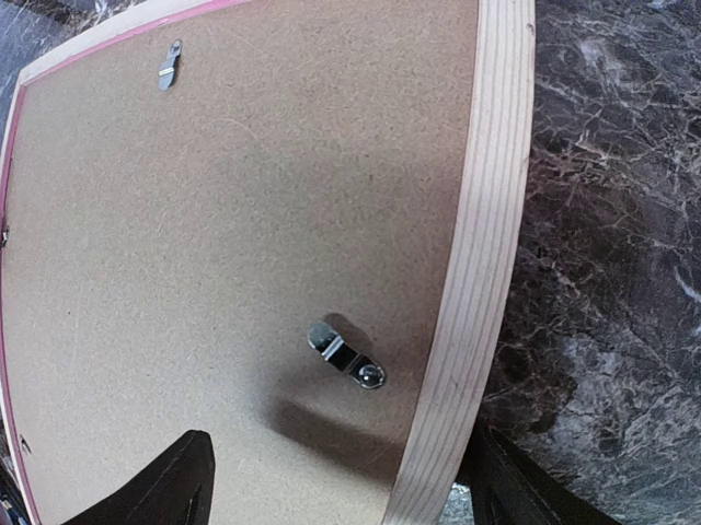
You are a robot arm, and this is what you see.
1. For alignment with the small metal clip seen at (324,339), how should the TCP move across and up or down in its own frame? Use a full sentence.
It's 0.2 inches left and 0.8 inches up in the gripper's frame.
